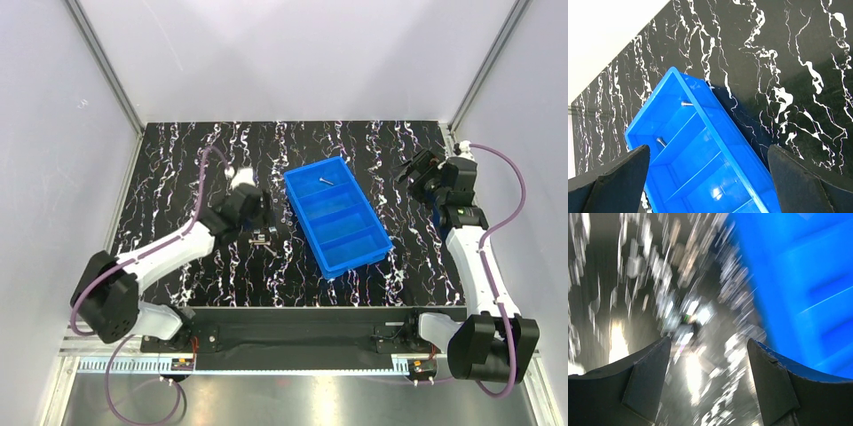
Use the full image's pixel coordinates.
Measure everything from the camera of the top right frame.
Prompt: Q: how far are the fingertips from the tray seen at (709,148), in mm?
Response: 261 mm.

